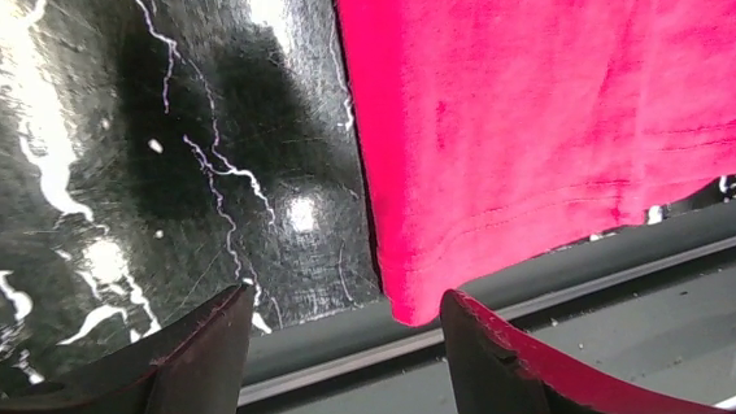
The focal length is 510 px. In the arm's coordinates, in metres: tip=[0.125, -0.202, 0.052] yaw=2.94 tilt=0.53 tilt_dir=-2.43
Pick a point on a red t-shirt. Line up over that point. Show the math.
Red t-shirt: at (556, 78)
Where the gripper would land: (306, 241)
Offset right in the picture ≈ 0.092 m
Offset up in the picture ≈ 0.056 m
Picture right, in the arm's axes = (cos(yaw), sin(yaw)) = (cos(2.94), sin(2.94)) = (-0.980, 0.200)
Picture up, in the arm's axes = (-sin(yaw), cos(yaw)) = (-0.200, -0.980)
Move = offset right · picture right + offset up · picture up = 0.092 · (-0.980, 0.200) + 0.056 · (-0.200, -0.980) = (-0.101, -0.036) m
Goal = tip + move = (0.125, -0.202) + (-0.101, -0.036) = (0.024, -0.238) m
Length of the move = √((-0.101)² + (-0.036)²) = 0.107 m
Already lined up (within 0.02 m)? 0.107 ≥ 0.02, so no
